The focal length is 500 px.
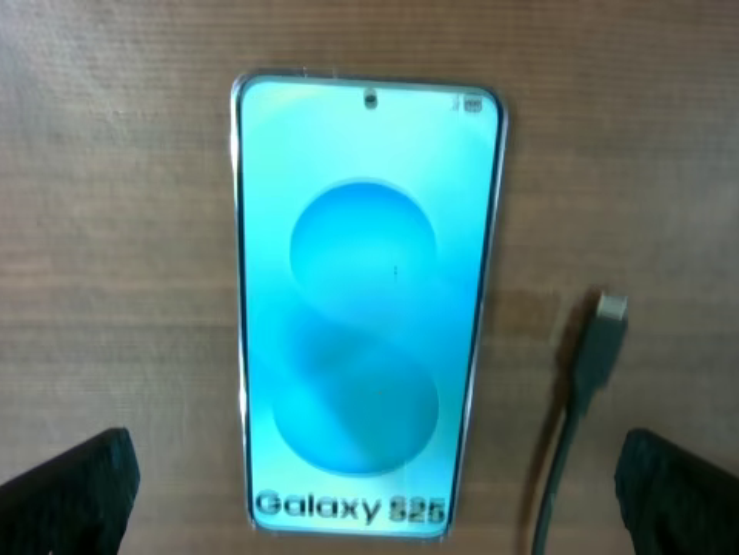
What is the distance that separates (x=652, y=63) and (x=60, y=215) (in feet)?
0.557

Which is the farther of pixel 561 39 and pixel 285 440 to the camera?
pixel 285 440

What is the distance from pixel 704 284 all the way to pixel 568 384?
5.2 centimetres

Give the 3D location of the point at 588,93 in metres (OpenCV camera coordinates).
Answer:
(0.060, -0.050, 0.134)

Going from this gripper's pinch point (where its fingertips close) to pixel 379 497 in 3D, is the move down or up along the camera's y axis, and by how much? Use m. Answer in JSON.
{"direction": "down", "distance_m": 0.039}

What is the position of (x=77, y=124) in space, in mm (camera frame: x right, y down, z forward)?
(-79, -42, 136)

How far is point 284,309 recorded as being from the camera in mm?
145

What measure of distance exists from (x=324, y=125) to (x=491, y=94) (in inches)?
1.71

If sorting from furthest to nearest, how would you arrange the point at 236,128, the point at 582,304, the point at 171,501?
1. the point at 171,501
2. the point at 582,304
3. the point at 236,128

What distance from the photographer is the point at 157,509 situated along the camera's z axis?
0.176 m

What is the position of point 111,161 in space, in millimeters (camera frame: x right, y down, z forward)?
(-71, -32, 139)

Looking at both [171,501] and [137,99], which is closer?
[137,99]

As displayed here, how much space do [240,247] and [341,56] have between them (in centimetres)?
5.8

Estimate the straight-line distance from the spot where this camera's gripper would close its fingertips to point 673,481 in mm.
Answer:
50

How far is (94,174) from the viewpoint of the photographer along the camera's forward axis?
0.140 m

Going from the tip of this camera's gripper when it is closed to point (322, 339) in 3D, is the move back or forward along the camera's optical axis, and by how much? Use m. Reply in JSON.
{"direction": "forward", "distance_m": 0.052}

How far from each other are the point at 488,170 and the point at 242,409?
10.3cm

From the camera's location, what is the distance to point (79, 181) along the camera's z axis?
0.141 meters

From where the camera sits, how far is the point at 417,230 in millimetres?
137

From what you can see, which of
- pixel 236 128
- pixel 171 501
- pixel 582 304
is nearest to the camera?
pixel 236 128

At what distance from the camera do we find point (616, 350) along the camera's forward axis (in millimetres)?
150

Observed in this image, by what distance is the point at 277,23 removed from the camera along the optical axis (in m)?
0.129

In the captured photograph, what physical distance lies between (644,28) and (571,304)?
3.10 inches

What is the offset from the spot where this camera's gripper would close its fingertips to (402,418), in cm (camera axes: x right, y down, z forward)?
(0.9, 1.0, 6.0)

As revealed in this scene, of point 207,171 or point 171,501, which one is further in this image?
point 171,501

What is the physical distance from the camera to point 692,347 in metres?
0.158

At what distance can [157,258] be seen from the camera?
14.8cm
